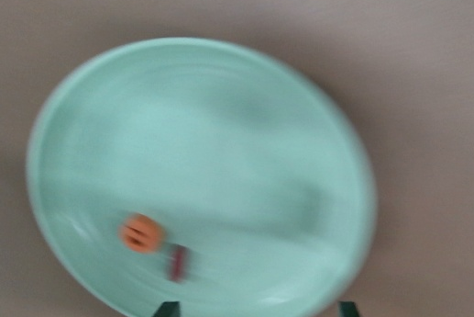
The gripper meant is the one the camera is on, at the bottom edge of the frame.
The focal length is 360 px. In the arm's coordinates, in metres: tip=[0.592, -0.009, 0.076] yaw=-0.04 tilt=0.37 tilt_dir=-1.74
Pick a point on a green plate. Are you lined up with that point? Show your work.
Green plate: pixel (260, 121)
Where the gripper would land: (270, 225)
Gap right in the picture: about -0.004 m
Gap up in the picture: about 0.070 m
Picture right, in the arm's axes = (cos(yaw), sin(yaw)) = (cos(-0.04), sin(-0.04)) = (0.999, -0.040)
Picture up, in the arm's axes = (-sin(yaw), cos(yaw)) = (0.040, 0.999)
Move = gap right * picture right + gap up * picture up = -0.004 * (0.999, -0.040) + 0.070 * (0.040, 0.999) = (-0.001, 0.070) m
Target = tip + move = (0.592, -0.009) + (-0.001, 0.070) = (0.591, 0.061) m
Distance to move = sqrt((-0.001)^2 + 0.070^2) = 0.070 m
Lined up (within 0.02 m)? 0.070 >= 0.02, so no
